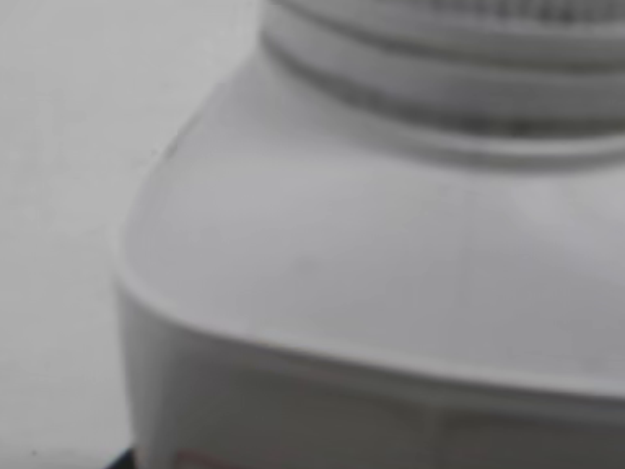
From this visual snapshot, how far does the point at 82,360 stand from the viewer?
0.19 m

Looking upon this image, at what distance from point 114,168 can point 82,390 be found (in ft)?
0.29

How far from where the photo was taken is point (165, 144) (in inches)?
10.33

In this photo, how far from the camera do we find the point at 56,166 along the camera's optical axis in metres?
0.25

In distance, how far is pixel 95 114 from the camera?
0.28 metres

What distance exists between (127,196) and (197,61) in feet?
0.31

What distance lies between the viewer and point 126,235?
21.4cm

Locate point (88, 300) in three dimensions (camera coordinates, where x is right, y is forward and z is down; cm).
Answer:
(-5.4, 20.1, 1.6)

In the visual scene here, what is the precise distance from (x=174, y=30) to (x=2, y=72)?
0.227 ft

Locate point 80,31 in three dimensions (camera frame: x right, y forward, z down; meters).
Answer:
(-0.094, 0.333, -0.083)

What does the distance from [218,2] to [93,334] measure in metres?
0.21

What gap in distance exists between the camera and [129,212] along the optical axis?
229mm

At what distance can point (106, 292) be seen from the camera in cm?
20.3

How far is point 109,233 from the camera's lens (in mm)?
223

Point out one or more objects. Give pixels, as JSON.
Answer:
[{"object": "bottle", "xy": [467, 311]}]
